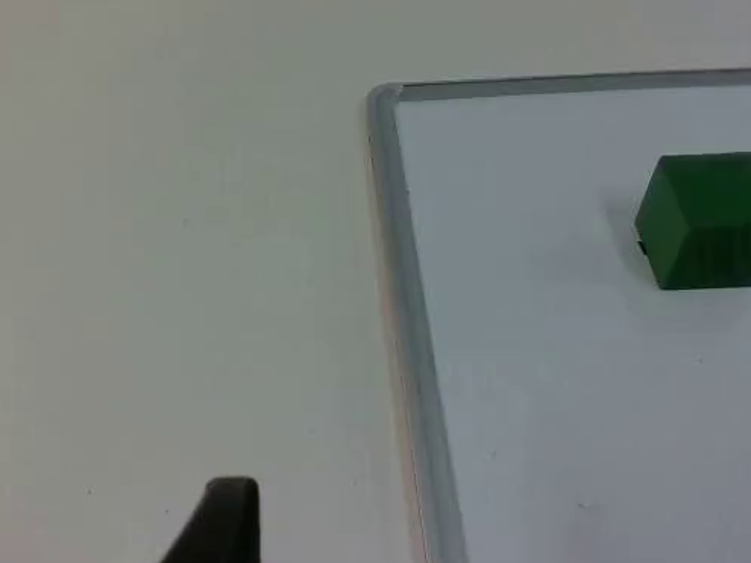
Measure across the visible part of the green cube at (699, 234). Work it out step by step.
True size ≈ 6.6 cm
Endpoints: (699, 155), (699, 287)
Apparent size = 287 - 155 = 132 px
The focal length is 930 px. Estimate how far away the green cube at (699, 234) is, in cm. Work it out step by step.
Distance from the camera = focal length × true size / apparent size = 930 × 6.6 / 132 = 46.5 cm
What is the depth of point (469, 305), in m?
0.48
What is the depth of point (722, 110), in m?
0.58
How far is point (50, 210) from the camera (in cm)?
53.5
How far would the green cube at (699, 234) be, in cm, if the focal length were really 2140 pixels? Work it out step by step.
Distance from the camera = focal length × true size / apparent size = 2140 × 6.6 / 132 = 107.0 cm
